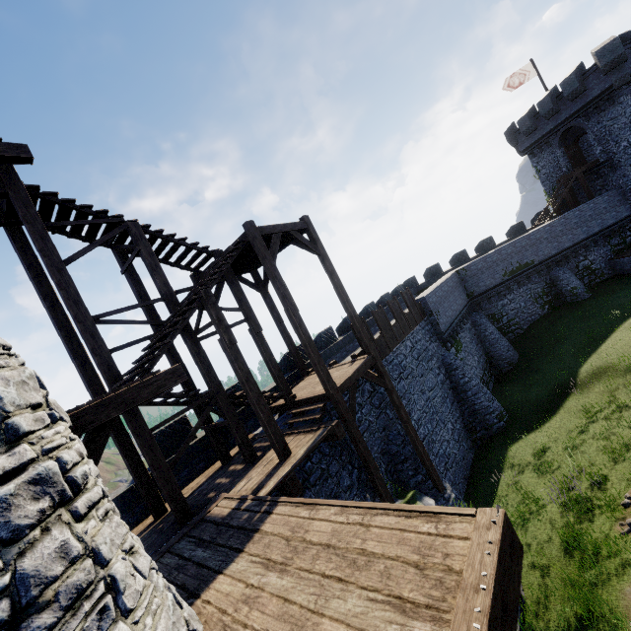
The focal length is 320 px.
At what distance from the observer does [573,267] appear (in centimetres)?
2709

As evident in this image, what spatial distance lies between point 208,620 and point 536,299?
30.7 m

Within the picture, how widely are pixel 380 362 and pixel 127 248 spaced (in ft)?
31.6

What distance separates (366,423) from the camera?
489 inches

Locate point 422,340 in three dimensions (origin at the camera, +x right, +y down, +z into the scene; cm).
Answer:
(622, 146, 1834)

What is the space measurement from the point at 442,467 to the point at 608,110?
31322 mm

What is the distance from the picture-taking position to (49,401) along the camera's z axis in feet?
13.0

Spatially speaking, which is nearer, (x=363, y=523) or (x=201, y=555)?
(x=363, y=523)

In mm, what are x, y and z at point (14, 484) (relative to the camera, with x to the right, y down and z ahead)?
(-2855, 1603, 2990)

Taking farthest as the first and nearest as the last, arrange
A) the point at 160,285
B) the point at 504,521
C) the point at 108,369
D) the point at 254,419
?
the point at 254,419 → the point at 160,285 → the point at 108,369 → the point at 504,521

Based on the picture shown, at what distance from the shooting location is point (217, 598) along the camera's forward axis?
465 cm

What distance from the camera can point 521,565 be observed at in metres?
3.55

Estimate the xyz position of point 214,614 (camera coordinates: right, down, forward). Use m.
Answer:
(-1.41, 4.16, 4.39)

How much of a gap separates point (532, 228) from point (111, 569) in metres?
35.3

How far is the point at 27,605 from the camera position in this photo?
2.74m

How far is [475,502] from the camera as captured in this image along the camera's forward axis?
1398cm

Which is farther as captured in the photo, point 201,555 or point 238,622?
point 201,555

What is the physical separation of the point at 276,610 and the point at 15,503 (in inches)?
126

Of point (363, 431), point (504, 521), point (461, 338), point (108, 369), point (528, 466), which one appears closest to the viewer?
point (504, 521)

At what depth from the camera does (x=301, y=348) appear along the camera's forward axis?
16.6m

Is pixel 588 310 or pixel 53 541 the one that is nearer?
pixel 53 541

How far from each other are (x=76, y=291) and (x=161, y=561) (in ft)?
21.1

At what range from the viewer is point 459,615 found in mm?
2904
